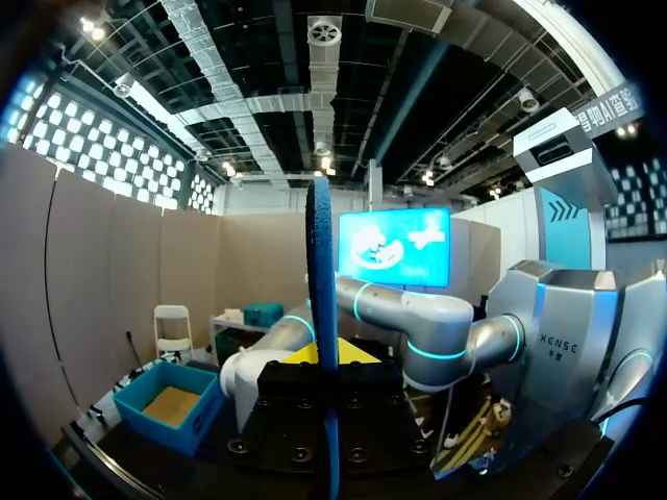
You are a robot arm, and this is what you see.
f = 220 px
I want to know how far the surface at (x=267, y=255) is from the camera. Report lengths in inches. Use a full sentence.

From the lens, the surface at (x=267, y=255) is about 99.7 in away.

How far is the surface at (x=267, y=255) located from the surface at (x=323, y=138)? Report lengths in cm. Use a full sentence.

As the crow flies, the surface at (x=267, y=255) to the surface at (x=323, y=138) is 408.2 cm.

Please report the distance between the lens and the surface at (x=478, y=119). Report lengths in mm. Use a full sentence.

The camera is separated from the surface at (x=478, y=119) by 3611 mm.

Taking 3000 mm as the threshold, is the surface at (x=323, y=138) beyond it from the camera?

Yes.

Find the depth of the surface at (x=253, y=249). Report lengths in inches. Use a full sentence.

The surface at (x=253, y=249) has a depth from the camera of 100.9 in.

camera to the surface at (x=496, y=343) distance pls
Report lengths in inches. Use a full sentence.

From the viewpoint of this photo, the surface at (x=496, y=343) is 13.6 in away.

